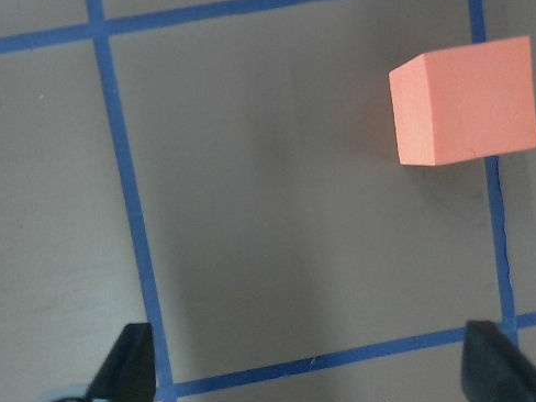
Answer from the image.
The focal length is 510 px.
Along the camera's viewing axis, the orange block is 11 in out.
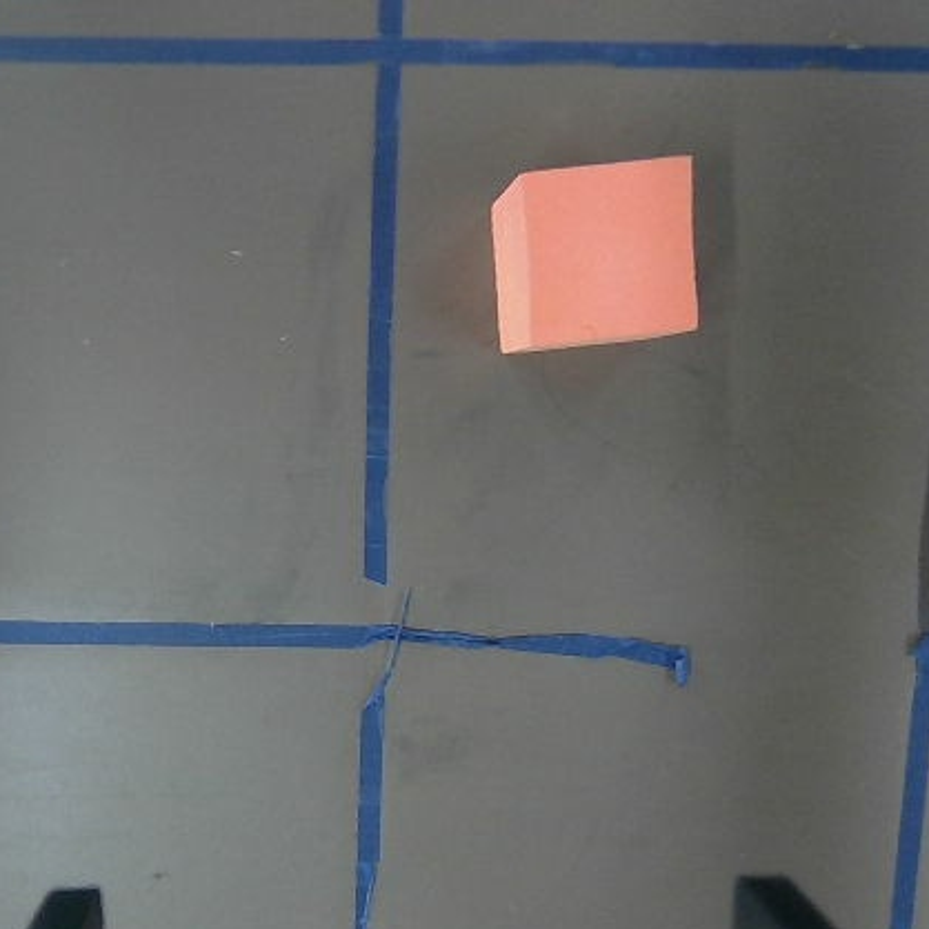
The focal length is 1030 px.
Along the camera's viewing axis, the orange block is 14 in out.
